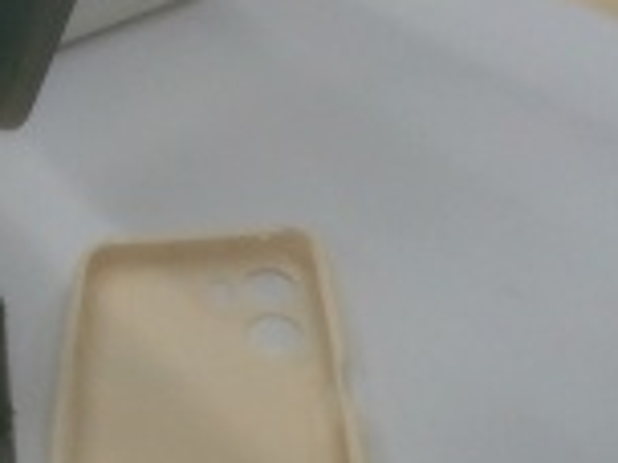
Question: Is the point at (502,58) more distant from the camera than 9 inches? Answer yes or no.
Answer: yes

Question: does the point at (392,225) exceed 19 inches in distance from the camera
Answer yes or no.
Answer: no

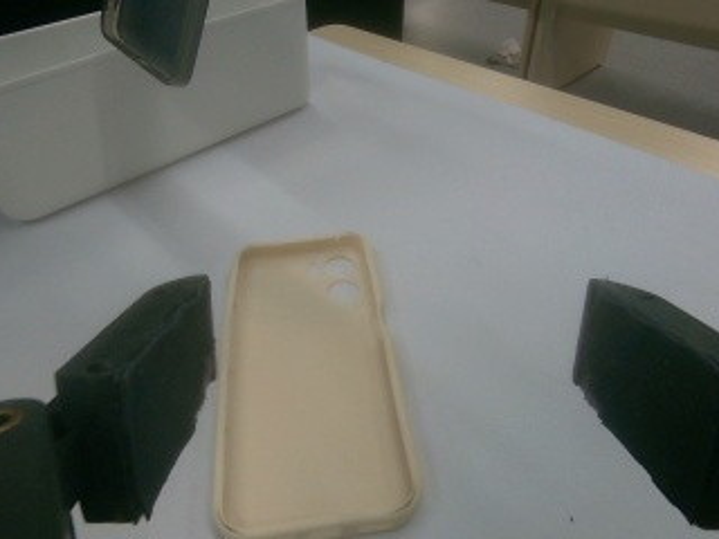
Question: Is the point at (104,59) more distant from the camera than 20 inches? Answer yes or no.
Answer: no

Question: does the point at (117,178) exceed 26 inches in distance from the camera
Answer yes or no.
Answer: no

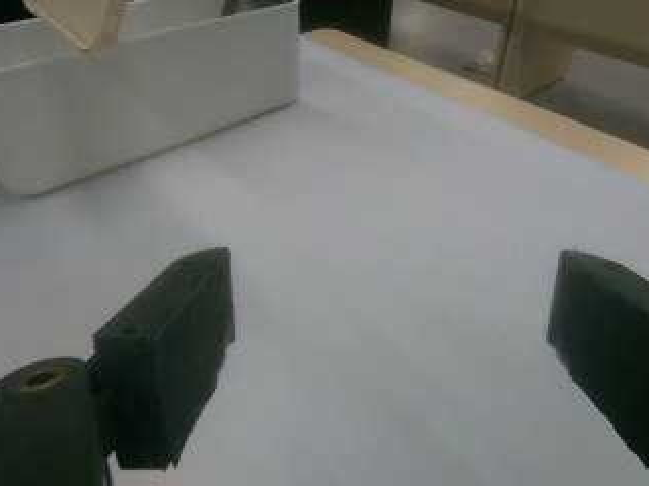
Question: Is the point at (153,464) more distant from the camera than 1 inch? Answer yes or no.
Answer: yes

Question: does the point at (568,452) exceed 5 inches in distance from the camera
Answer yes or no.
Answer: yes

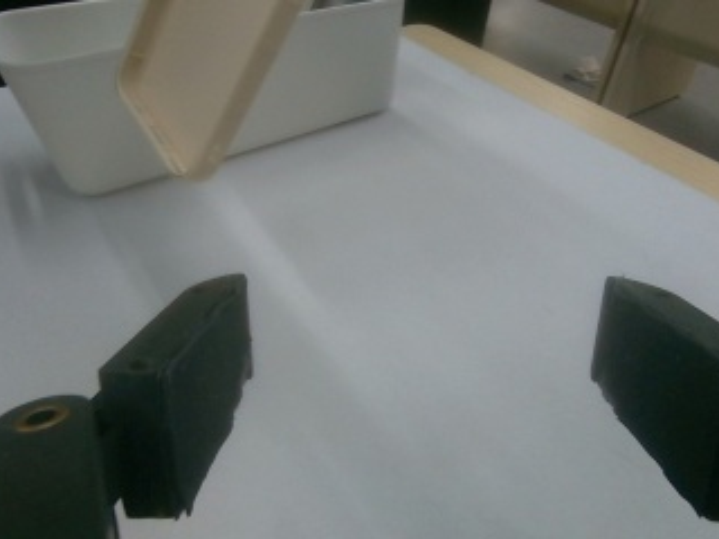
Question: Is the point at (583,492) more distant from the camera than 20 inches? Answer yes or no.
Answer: no

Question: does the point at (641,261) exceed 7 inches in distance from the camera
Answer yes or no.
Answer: yes

